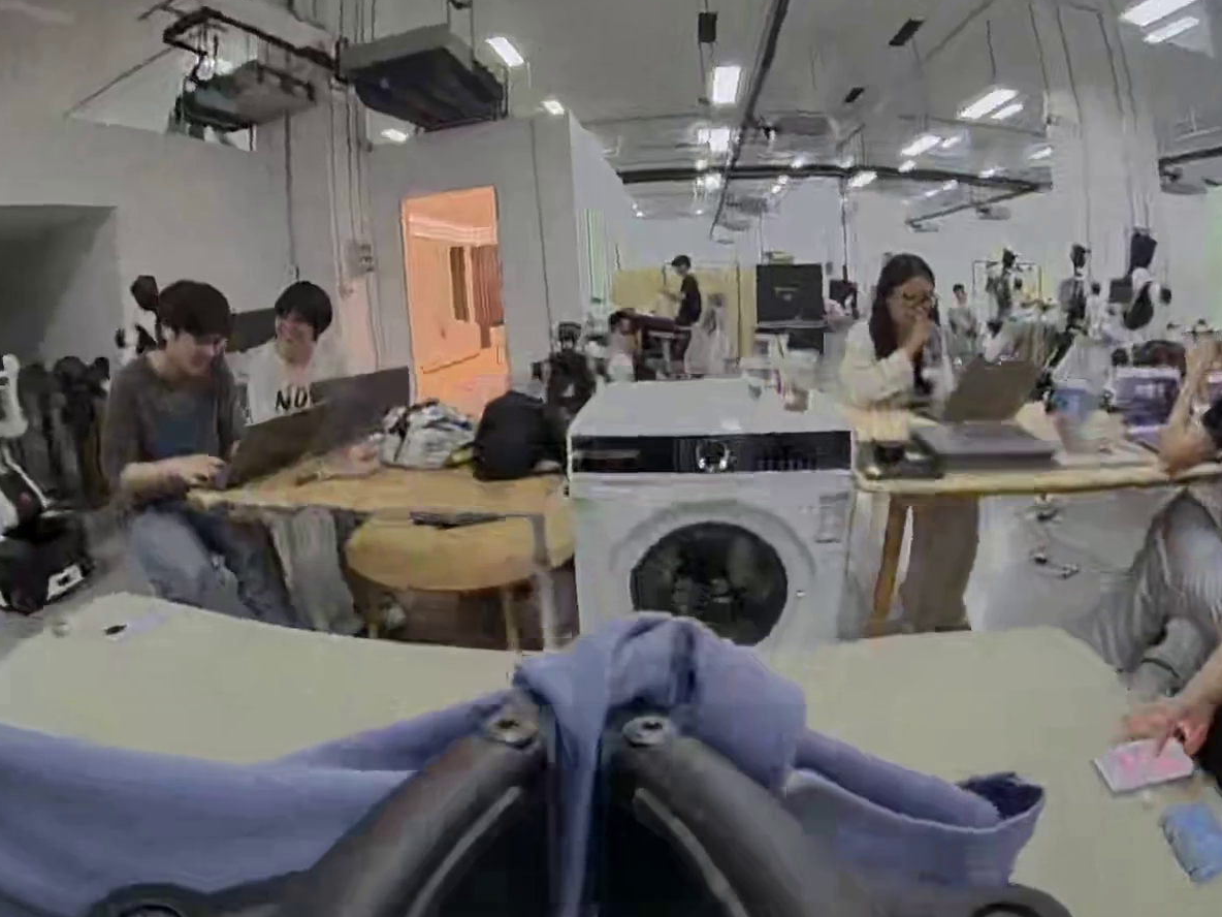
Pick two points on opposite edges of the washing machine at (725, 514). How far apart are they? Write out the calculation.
True size: about 59.3 cm
Opposite edges: (572, 514), (853, 514)
Size in pixels = 853 - 572 = 281 px
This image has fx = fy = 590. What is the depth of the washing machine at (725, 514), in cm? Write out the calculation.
Distance = focal length * true size / size in pixels = 590 * 59.3 / 281 = 124.5 cm
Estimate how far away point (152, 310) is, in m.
3.082
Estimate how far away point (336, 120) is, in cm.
531.5
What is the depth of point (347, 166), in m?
5.577
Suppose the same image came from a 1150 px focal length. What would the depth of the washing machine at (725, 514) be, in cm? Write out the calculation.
Distance = focal length * true size / size in pixels = 1150 * 59.3 / 281 = 242.7 cm
